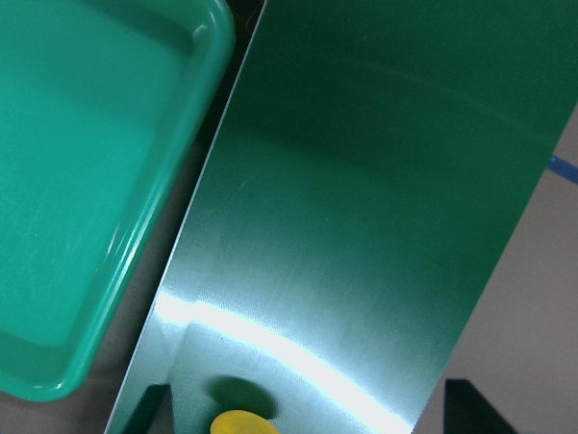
As seen by the hand camera, should the hand move up or down to line up on the green tray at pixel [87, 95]?
Camera frame says up.
What distance separates the green tray from the camera?
24.6 centimetres.
Side of the green tray with respect to the end effector: left or right?
I'm going with left.
